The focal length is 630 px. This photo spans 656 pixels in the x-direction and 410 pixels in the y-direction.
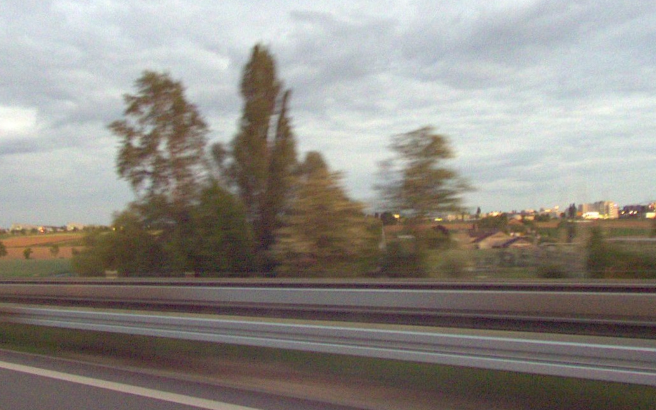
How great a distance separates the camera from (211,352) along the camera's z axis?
9813 millimetres

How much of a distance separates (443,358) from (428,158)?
59626 millimetres

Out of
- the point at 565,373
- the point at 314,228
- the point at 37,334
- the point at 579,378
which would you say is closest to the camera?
the point at 565,373

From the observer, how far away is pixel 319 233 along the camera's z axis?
59.0m

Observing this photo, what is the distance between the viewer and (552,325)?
8.78 metres

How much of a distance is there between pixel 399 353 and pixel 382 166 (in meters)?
64.9

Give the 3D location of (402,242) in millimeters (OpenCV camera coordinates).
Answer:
(7024, 3516, 61081)

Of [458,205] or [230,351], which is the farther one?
[458,205]

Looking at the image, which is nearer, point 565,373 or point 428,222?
point 565,373

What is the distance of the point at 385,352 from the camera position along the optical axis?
21.8 feet

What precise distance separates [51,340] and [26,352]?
1028 millimetres

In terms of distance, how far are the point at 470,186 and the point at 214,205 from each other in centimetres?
2806

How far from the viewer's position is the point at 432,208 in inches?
2592

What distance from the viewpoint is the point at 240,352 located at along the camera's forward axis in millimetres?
9466

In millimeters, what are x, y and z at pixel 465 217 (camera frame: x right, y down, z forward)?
(13660, 1275, 64771)

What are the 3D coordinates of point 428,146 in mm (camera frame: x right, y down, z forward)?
(10037, -5685, 65975)

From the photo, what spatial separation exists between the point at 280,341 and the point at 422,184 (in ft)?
184

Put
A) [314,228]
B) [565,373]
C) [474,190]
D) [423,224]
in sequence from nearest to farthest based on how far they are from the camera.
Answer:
1. [565,373]
2. [314,228]
3. [474,190]
4. [423,224]

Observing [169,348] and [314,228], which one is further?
[314,228]

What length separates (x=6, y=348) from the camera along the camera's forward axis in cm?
1124

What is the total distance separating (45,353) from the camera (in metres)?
10.6

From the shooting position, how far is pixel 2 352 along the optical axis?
1089 centimetres

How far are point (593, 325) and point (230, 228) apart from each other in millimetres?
64985
